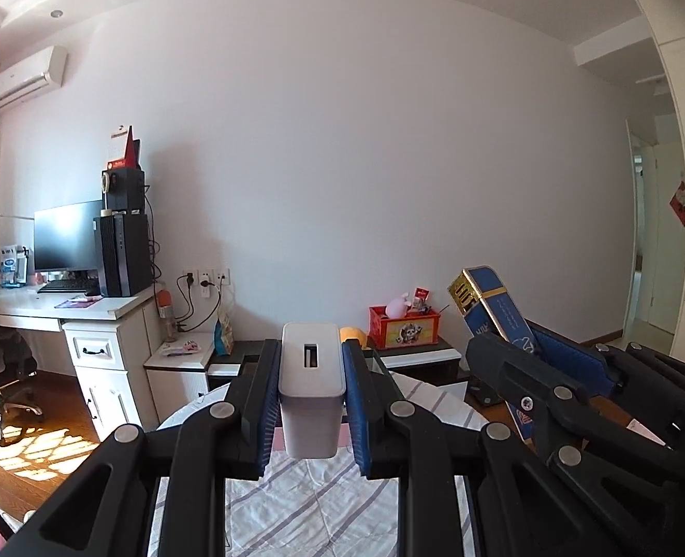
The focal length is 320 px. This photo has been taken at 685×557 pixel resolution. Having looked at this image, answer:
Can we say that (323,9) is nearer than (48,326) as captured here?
No

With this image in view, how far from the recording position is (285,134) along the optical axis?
4.932 feet

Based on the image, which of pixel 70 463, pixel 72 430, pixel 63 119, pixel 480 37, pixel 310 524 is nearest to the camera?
pixel 310 524

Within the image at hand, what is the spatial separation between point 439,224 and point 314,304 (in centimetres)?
82.9

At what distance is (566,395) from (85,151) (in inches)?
83.06

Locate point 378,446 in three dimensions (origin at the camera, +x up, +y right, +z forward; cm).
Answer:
(-4.3, 1.0, 7.3)

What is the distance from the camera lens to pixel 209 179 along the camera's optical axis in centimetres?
146.8

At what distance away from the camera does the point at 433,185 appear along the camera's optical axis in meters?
1.689

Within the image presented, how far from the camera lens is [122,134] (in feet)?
3.661

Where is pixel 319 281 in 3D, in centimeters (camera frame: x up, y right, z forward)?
(-1.3, -12.1, 165.6)

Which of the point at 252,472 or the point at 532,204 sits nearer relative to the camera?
the point at 252,472

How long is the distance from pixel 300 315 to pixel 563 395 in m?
1.626

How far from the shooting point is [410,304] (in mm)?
1576

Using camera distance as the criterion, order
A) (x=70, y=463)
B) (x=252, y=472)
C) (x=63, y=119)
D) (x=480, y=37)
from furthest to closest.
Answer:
1. (x=480, y=37)
2. (x=63, y=119)
3. (x=70, y=463)
4. (x=252, y=472)

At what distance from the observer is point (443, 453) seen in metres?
0.065

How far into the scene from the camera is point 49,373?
1.475 m

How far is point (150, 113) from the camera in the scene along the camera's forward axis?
4.392ft

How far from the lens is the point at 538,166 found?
1.801 m

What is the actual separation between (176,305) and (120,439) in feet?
5.486

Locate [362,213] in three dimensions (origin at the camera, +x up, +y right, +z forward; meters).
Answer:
(0.339, 0.105, 1.641)

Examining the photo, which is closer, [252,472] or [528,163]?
[252,472]

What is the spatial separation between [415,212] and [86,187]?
189.5 cm

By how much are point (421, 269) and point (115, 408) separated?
169.6cm
